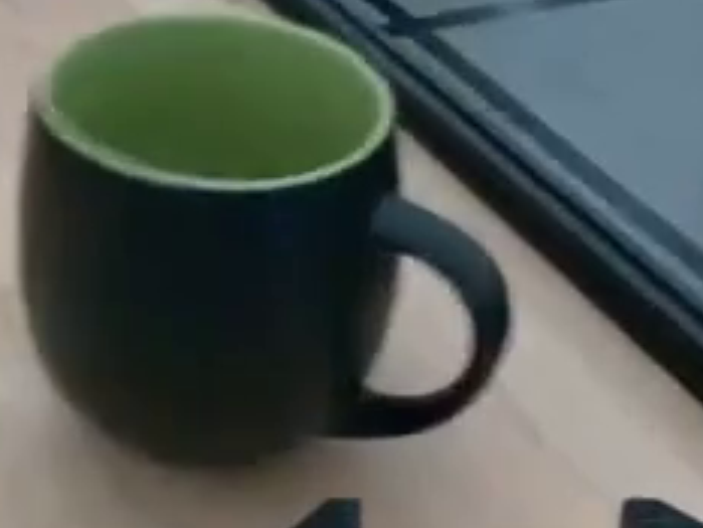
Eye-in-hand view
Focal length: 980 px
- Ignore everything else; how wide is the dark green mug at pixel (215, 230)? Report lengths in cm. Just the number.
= 9.8
